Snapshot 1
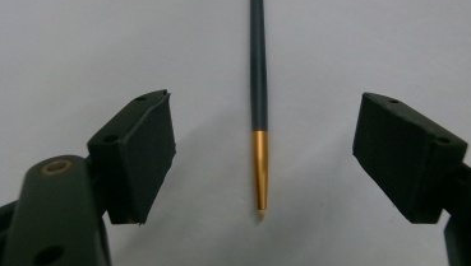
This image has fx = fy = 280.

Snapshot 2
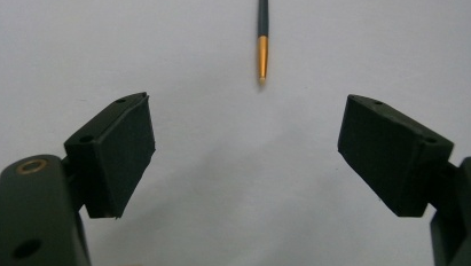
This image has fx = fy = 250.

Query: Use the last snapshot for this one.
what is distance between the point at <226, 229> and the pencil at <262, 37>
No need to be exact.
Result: 127 mm
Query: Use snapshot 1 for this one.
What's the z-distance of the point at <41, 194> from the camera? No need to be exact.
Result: 65 mm
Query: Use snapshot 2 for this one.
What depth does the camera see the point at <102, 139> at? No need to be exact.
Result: 69 mm
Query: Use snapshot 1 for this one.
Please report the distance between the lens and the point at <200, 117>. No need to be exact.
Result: 134 mm
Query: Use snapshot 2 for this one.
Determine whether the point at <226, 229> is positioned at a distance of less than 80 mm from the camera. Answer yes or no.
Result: no
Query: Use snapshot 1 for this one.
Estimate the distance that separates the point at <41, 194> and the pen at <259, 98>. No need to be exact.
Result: 94 mm
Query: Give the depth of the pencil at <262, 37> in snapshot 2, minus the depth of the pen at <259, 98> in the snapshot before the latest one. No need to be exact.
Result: 38 mm
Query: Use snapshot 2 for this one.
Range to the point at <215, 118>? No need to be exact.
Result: 145 mm
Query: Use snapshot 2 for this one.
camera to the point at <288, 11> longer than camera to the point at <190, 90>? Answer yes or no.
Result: yes
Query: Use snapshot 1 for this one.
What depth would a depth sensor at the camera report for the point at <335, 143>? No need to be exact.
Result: 134 mm
